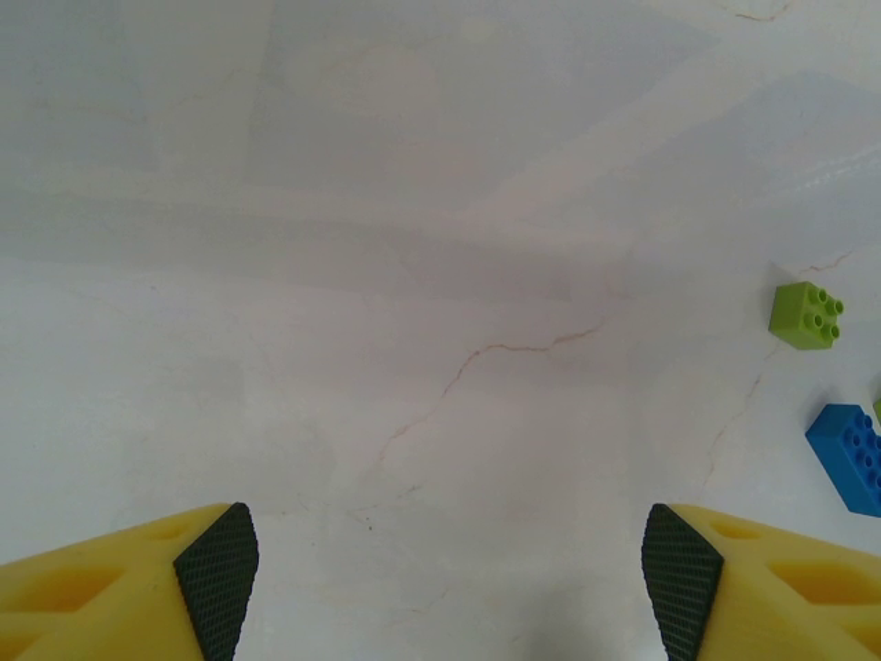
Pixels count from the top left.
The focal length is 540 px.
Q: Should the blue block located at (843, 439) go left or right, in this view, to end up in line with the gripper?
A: Left
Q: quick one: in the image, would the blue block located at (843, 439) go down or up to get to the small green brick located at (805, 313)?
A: Up
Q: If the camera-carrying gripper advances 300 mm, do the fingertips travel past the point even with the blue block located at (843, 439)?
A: Yes
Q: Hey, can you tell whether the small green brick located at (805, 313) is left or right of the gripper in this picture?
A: Right
